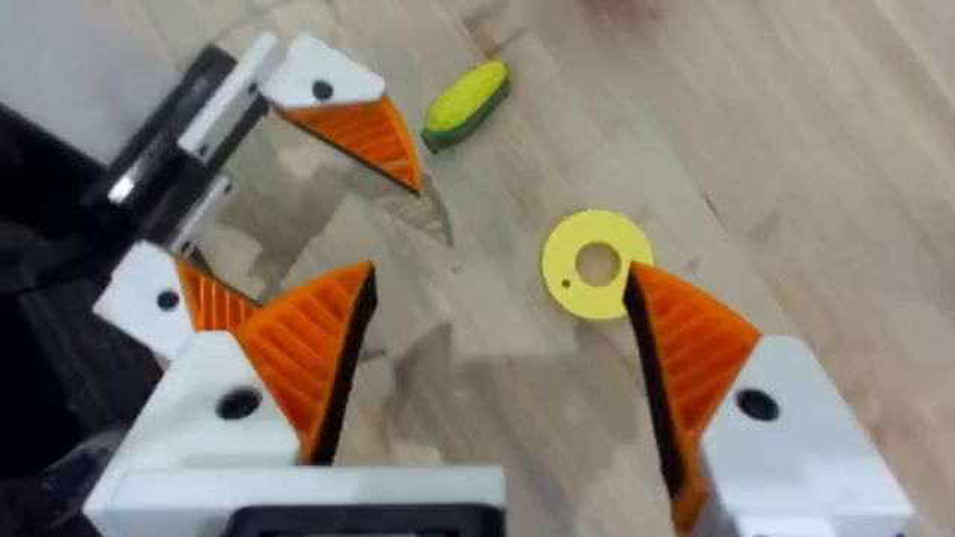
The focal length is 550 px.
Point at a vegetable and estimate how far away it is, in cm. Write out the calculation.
Pixel: (466, 99)
Endpoints: (426, 144), (505, 64)
Span in the image = sqrt((505 - 426)**2 + (144 - 64)**2) = 112 px
True span ~ 9.4 cm
Distance from the camera = focal length * true span / span in the image = 550 * 9.4 / 112 = 46.2 cm
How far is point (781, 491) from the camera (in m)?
0.101
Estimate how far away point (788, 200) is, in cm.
45.0
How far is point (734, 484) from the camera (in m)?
0.103
